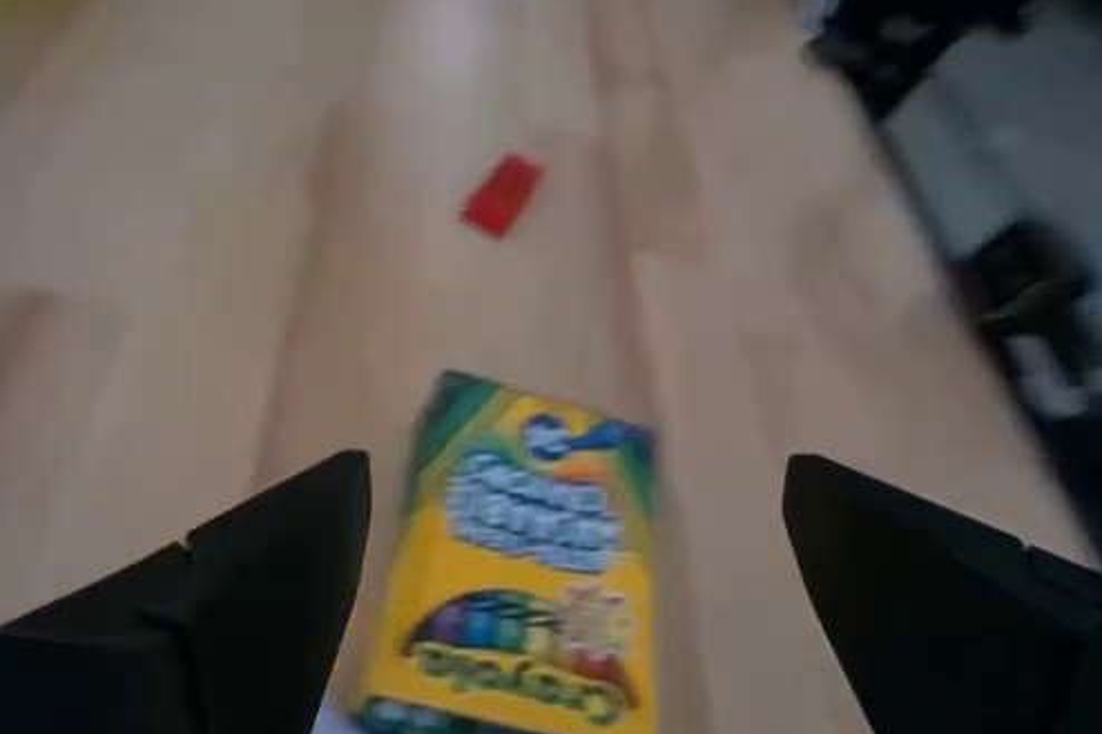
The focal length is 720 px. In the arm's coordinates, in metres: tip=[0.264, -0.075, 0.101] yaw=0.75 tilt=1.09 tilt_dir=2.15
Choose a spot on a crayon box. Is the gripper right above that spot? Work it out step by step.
Crayon box: pixel (509, 674)
Where the gripper would land: (456, 671)
Offset right in the picture ~ 0.013 m
Offset up in the picture ~ 0.000 m
Picture right, in the arm's axes = (cos(yaw), sin(yaw)) = (cos(0.75), sin(0.75)) = (0.732, 0.682)
Picture up, in the arm's axes = (-sin(yaw), cos(yaw)) = (-0.682, 0.732)
Move = offset right * picture right + offset up * picture up = 0.013 * (0.732, 0.682) + 0.000 * (-0.682, 0.732) = (0.010, 0.009) m
New position = tip + move = (0.264, -0.075) + (0.010, 0.009) = (0.274, -0.066) m
Distance to move = sqrt(0.010**2 + 0.009**2) = 0.013 m
Lined up (within 0.02 m)? 0.013 < 0.02, so yes
